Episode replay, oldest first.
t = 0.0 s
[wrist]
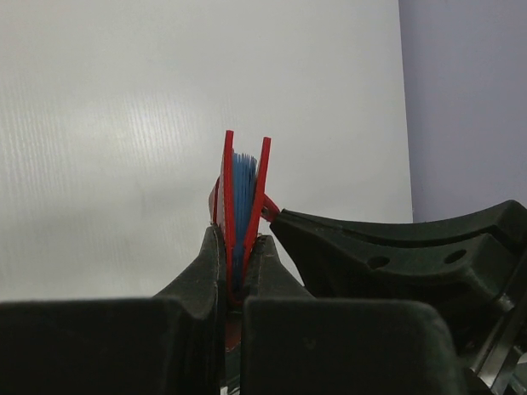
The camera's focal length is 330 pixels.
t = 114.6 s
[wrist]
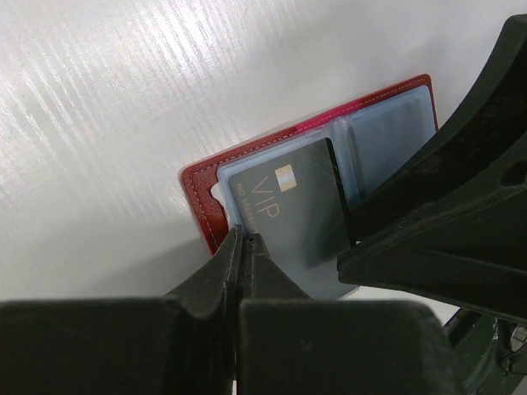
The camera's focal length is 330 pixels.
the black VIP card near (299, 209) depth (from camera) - 15.8 centimetres
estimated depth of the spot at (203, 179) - 14.1 centimetres
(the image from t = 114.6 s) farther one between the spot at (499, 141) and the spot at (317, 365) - the spot at (499, 141)
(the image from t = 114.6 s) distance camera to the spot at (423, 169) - 15.1 centimetres
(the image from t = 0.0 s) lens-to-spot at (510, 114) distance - 56.5 centimetres
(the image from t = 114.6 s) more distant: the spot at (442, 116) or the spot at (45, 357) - the spot at (442, 116)
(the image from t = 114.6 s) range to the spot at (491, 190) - 11.0 centimetres
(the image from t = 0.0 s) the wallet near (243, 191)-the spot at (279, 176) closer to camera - the wallet near (243, 191)
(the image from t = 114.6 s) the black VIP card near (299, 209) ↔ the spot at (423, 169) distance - 5.9 centimetres
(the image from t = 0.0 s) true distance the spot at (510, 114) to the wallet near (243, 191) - 62.5 centimetres
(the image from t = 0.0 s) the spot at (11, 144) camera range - 27.8 centimetres
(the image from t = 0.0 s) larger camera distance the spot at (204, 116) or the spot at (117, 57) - the spot at (204, 116)
